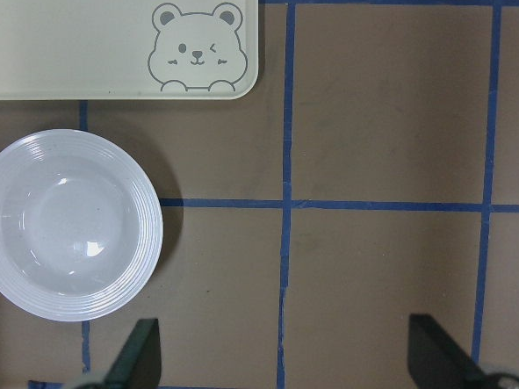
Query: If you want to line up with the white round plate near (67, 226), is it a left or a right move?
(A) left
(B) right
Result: (A) left
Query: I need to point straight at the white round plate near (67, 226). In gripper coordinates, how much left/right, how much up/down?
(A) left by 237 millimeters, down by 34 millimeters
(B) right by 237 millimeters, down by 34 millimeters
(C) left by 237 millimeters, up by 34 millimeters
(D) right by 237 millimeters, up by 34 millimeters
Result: (A) left by 237 millimeters, down by 34 millimeters
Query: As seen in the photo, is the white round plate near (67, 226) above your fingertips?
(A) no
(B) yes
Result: (B) yes
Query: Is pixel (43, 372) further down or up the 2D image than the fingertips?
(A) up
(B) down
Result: (B) down
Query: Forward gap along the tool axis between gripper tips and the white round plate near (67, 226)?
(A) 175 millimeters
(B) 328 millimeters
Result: (B) 328 millimeters
